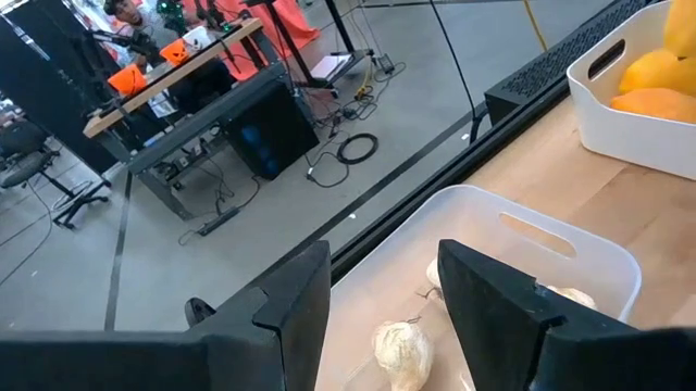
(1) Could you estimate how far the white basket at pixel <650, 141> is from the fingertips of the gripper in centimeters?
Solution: 29.7 centimeters.
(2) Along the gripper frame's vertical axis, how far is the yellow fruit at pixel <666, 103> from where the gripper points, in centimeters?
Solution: 3.2 centimeters up.
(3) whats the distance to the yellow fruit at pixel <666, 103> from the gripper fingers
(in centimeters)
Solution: 30.9 centimeters.
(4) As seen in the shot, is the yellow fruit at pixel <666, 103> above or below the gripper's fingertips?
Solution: Above.
